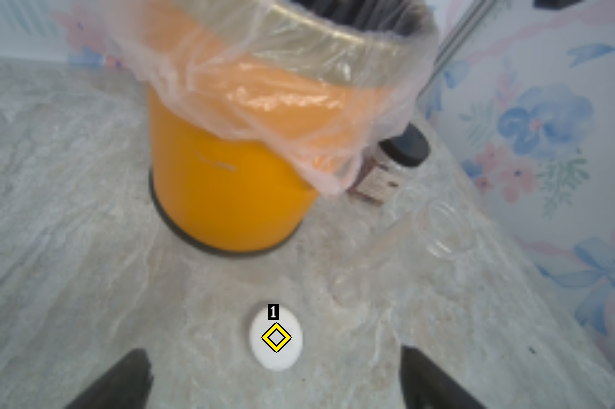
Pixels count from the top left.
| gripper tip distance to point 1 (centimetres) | 21.3 |
